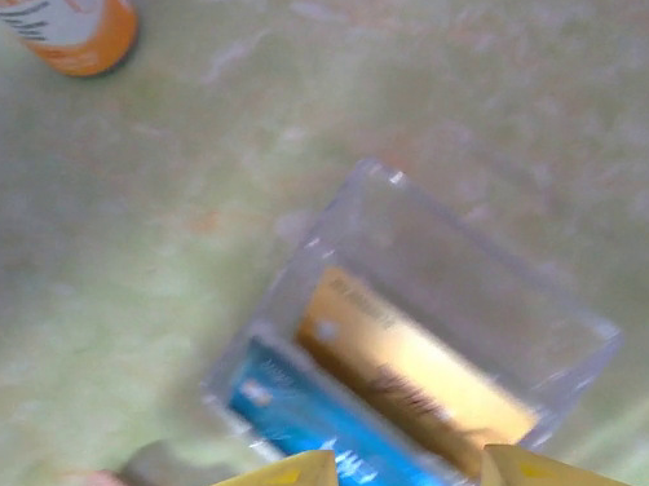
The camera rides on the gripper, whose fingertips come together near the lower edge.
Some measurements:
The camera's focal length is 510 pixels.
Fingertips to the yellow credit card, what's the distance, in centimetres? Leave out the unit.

8.2

